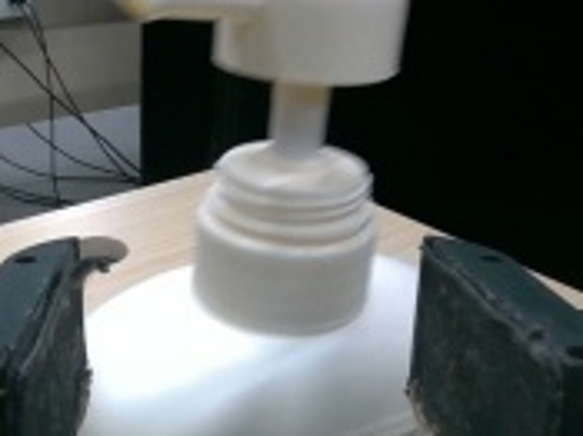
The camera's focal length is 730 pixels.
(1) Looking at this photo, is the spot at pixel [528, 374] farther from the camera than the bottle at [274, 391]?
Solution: nope
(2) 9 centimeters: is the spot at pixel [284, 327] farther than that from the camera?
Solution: yep
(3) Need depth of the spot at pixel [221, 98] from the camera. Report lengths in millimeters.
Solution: 1537 millimeters
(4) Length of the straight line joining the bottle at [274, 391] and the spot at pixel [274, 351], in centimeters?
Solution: 0.8 centimeters
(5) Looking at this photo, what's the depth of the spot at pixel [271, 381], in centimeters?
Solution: 12.9 centimeters
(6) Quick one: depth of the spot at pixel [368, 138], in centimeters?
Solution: 144.2 centimeters
